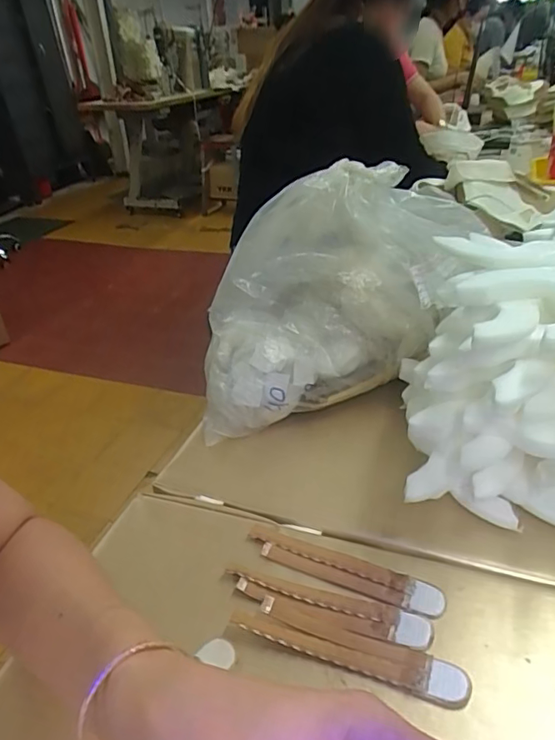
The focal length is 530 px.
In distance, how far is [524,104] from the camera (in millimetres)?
1586

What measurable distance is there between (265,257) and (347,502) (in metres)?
0.256

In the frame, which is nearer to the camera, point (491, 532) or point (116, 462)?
point (491, 532)

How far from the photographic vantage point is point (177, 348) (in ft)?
7.312

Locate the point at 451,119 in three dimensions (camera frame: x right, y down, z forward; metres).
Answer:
(0.498, -0.718, 1.514)

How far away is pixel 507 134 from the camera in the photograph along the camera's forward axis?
5.004ft

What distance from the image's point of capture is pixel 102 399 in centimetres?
185.6

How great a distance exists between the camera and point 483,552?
414 millimetres

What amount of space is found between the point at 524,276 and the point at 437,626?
0.267 metres

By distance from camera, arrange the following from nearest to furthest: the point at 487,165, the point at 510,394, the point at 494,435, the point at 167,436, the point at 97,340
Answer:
the point at 510,394 < the point at 494,435 < the point at 487,165 < the point at 167,436 < the point at 97,340

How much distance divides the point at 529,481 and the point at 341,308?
0.236 meters

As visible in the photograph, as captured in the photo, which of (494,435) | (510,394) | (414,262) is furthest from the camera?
(414,262)

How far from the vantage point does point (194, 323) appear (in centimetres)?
222.8

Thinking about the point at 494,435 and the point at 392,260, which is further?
the point at 392,260

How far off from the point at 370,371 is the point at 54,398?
1.618 meters

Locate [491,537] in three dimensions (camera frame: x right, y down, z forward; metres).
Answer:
(0.172, 0.135, 0.425)

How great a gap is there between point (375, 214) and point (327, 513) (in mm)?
277

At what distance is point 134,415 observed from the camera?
1780 mm

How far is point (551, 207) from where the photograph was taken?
0.763 metres

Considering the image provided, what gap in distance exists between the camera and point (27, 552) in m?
0.311

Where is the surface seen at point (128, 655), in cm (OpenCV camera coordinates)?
(-5.6, 10.8, 19.9)

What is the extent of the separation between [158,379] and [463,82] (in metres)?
1.581

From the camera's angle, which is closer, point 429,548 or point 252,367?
point 429,548
